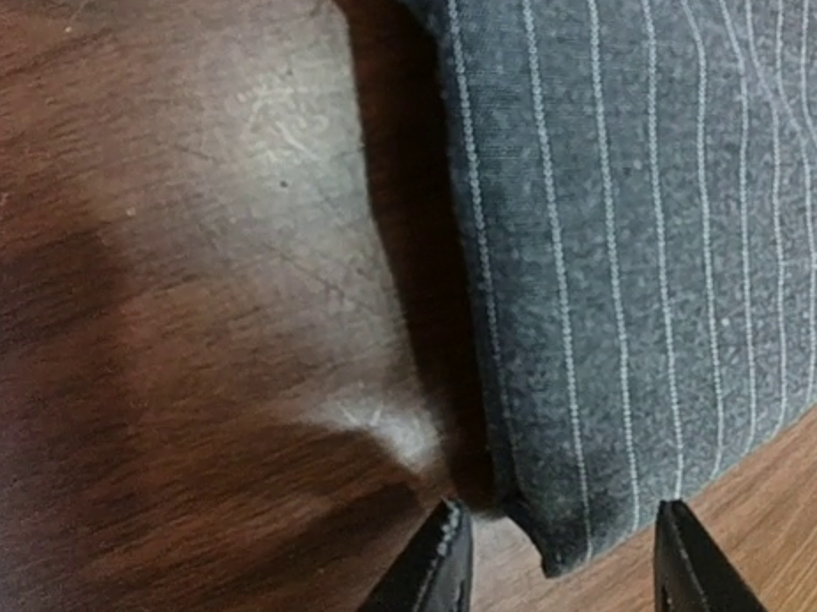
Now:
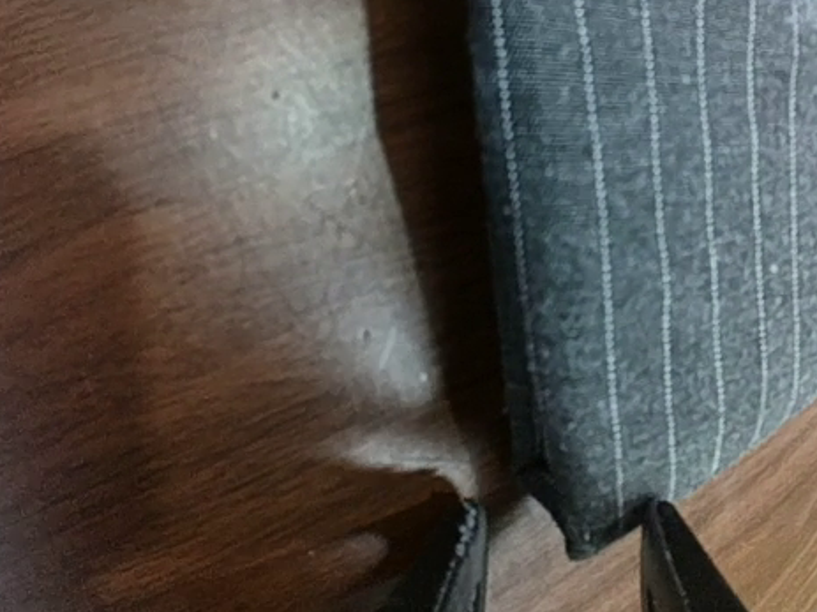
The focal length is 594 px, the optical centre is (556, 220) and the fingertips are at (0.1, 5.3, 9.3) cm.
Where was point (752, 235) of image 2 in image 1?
[705, 293]
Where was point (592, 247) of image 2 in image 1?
[553, 315]
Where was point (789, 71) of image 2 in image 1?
[739, 144]
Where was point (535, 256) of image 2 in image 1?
[505, 324]
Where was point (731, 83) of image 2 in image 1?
[682, 161]
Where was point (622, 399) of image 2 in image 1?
[585, 440]
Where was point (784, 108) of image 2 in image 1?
[734, 177]
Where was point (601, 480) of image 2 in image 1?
[569, 509]
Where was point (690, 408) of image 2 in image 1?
[650, 446]
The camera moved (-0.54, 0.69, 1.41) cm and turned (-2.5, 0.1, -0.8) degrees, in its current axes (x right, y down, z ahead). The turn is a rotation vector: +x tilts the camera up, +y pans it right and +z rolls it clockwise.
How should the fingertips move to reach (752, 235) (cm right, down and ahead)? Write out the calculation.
Same point in image 1: (705, 293)
Lens distortion: small
Corrected for the turn = (705, 293) rotated by (2.5, -0.1, 0.8) degrees = (702, 269)
Shift in x = 702 - 752 = -50 px
Pixels from centre = 702 - 556 = 146 px
Depth = (focal length * move right - pixels from centre * move ahead) / shift = (594 * (-0.54) - 146 * 1.41) / (-50) = (-320.76 - 205.86) / (-50) = -526.62 / (-50) = 10.5 cm
Right of the camera = (x - centre x) * depth / focal length = (752 - 556) * 10.5 / 594 = 3.5 cm
Down from the camera = (y - centre y) * depth / focal length = (235 - 220) * 10.5 / 594 = 0.3 cm
From the fingertips = (right, down, depth) - fingertips = (3.5, 0.3, 10.5) - (0.1, 5.3, 9.3) = (3.4, -5.0, 1.2) cm
Between the fingers? no
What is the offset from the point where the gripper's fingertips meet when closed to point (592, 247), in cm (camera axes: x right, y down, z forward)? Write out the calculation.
Same point in image 1: (553, 315)
Lens distortion: small
Corrected for the turn = (553, 315) rotated by (2.5, -0.1, 0.8) degrees = (551, 289)
Shift in y = 289 - 247 = 42 px
Pixels from centre = 289 - 220 = 69 px
Depth = (focal length * move down - pixels from centre * move ahead) / shift = (594 * 0.69 - 69 * 1.41) / 42 = (409.86 - 97.29) / 42 = 312.57 / 42 = 7.4 cm
Right of the camera = (x - centre x) * depth / focal length = (592 - 556) * 7.4 / 594 = 0.4 cm
Down from the camera = (y - centre y) * depth / focal length = (247 - 220) * 7.4 / 594 = 0.3 cm
From the fingertips = (right, down, depth) - fingertips = (0.4, 0.3, 7.4) - (0.1, 5.3, 9.3) = (0.3, -5.0, -1.9) cm
Between the fingers? no
